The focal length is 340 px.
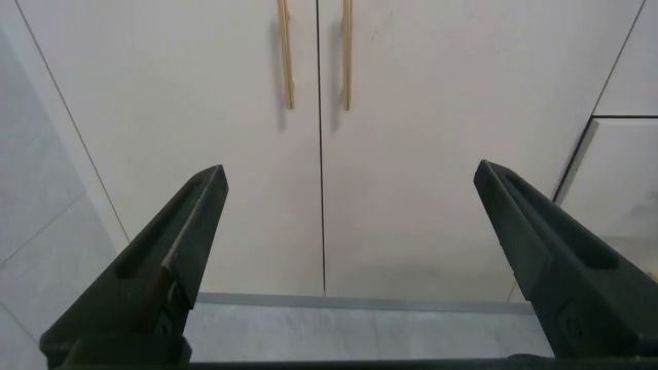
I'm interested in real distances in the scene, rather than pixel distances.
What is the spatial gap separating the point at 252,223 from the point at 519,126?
0.484m

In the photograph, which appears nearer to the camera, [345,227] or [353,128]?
[353,128]

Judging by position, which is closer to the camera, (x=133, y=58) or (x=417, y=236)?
(x=133, y=58)

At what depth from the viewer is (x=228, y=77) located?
1.585 ft

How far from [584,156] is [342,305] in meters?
0.593

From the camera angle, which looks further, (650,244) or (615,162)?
(650,244)

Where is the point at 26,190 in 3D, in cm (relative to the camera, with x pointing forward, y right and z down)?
(50.7, -45.8, 0.0)

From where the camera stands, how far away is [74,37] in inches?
18.25

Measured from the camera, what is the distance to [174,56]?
470mm

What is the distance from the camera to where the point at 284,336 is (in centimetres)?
79.3

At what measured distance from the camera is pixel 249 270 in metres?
0.717

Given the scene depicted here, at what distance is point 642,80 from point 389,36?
1.187 feet

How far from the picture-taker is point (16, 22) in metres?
0.458

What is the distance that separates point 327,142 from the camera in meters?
0.535

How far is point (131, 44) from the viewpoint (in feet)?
1.522

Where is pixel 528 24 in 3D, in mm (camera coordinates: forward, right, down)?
(426, 262, -215)

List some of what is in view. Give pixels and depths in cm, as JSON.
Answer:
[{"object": "double cabinet doors", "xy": [412, 154], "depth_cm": 54.0}]

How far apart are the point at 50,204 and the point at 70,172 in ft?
0.205
